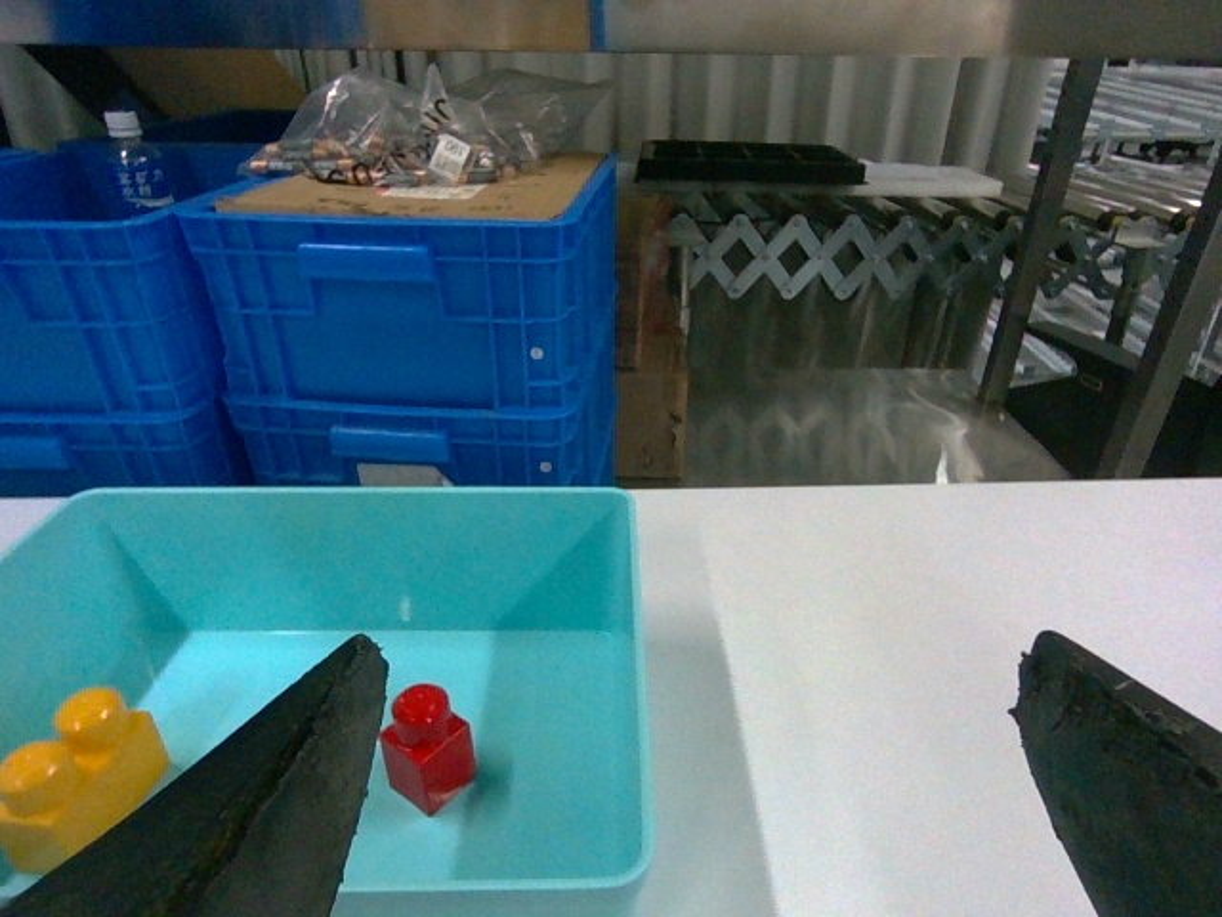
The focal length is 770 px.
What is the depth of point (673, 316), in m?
1.288
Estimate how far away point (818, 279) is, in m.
2.121
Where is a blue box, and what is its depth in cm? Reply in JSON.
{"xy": [201, 597], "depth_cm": 46.3}
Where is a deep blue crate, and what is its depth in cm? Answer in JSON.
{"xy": [363, 310], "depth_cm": 62.2}
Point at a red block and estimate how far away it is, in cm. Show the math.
Position in the image: (426, 744)
Endpoints: (390, 778), (459, 717)
Size in pixels = sqrt((459 - 390)^2 + (778 - 717)^2) = 92 px
Actual size ≈ 4.4 cm
Depth = focal length * actual size / size in pixels = 770 * 4.4 / 92 = 36.8 cm
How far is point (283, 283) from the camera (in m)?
0.617
